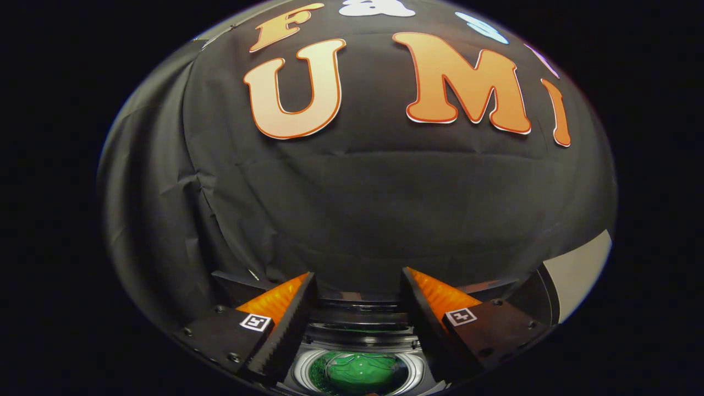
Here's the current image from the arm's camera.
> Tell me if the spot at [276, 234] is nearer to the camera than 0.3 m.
No
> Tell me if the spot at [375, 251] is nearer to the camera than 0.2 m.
No
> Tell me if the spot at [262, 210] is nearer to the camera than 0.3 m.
No
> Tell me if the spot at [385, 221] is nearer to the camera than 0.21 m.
No
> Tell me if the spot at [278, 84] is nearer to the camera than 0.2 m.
No
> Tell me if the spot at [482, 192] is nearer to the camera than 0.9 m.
Yes
